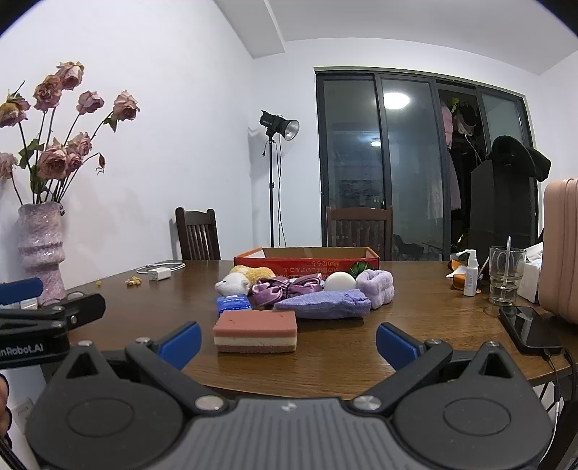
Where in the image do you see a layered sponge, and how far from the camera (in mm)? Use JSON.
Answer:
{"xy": [255, 331], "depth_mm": 305}

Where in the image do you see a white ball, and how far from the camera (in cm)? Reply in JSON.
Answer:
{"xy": [340, 281], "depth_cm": 46.5}

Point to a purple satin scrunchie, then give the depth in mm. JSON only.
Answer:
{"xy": [285, 287], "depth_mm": 479}

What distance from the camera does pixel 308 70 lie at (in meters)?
2.078

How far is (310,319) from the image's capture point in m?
0.418

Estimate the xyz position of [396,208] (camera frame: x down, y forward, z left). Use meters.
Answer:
(-0.484, 2.278, -0.971)

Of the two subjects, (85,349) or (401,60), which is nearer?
(85,349)

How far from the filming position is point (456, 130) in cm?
256.6

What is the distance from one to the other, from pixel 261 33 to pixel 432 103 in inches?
68.41

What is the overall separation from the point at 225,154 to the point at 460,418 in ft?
6.417

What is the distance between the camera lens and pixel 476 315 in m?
0.374

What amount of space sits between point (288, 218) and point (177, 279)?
1.666 m

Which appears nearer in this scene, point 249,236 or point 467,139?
point 249,236

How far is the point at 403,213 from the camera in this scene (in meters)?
2.275

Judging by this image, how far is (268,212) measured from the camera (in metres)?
2.328

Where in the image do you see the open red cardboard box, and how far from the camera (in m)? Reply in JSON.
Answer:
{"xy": [307, 262], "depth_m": 0.585}

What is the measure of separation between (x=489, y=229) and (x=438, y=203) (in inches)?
73.31

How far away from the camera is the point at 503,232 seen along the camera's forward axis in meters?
0.530

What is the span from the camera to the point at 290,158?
7.314ft

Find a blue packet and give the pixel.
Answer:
(233, 303)

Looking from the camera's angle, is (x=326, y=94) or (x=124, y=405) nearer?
(x=124, y=405)

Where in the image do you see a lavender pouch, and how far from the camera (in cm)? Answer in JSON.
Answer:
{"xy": [325, 306], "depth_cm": 37.9}

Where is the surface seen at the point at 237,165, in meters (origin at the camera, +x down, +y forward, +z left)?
(-0.758, 1.990, 0.409)
